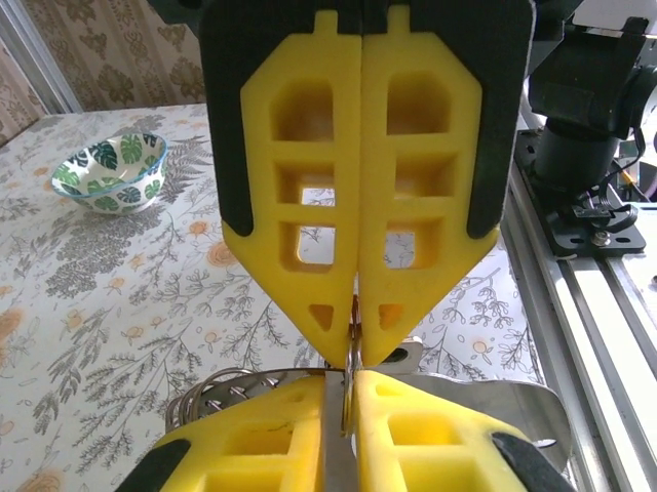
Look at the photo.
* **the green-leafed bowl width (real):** 119 mm
